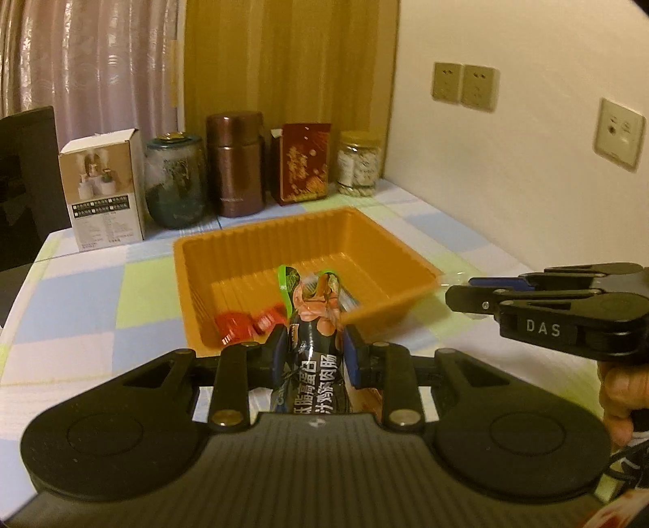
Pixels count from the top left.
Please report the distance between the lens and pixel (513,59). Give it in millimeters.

371mm

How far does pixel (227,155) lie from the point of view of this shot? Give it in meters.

0.504m

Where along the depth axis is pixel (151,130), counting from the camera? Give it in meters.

1.125m

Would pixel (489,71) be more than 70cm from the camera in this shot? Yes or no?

no

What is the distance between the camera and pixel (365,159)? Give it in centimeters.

62.9cm

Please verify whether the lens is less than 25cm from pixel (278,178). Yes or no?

no

